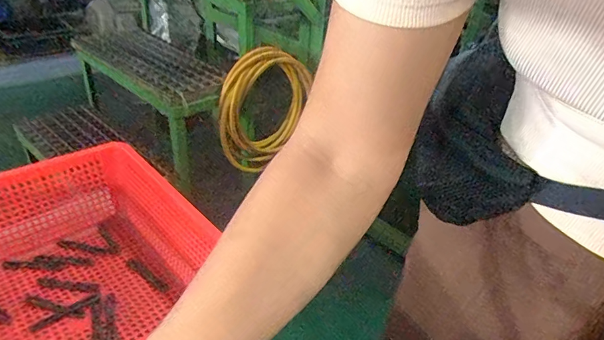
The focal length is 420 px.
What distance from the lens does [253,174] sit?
1.447 m

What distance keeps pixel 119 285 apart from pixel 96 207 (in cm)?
12.2

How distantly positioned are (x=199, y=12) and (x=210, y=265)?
69.30 inches

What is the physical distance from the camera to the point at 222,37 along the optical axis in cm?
196.7

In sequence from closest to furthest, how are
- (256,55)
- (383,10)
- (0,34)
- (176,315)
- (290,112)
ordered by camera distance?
(383,10) < (176,315) < (256,55) < (290,112) < (0,34)

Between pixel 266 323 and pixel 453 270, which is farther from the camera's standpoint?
pixel 453 270

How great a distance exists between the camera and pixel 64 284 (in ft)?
1.545

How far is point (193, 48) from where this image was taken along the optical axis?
207.5 centimetres

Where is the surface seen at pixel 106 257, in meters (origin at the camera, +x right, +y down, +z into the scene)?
(-0.237, 0.107, 0.510)

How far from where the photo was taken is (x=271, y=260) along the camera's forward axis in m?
0.266

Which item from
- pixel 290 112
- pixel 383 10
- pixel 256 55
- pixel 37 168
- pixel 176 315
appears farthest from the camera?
pixel 290 112

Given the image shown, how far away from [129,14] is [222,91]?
1.139m

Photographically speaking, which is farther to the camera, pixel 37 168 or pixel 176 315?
pixel 37 168

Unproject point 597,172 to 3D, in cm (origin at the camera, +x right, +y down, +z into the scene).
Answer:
(21.0, 0.2, 29.7)

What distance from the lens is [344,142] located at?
0.275m

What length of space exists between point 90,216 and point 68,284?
0.098 m

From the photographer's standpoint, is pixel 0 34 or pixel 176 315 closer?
pixel 176 315

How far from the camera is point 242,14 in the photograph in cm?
117.2

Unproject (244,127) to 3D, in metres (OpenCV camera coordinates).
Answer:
(-0.184, -0.134, 1.362)

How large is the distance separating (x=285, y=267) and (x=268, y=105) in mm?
1184

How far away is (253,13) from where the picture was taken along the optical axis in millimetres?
1194

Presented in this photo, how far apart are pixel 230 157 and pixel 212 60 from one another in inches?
31.36

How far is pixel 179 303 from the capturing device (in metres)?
0.258
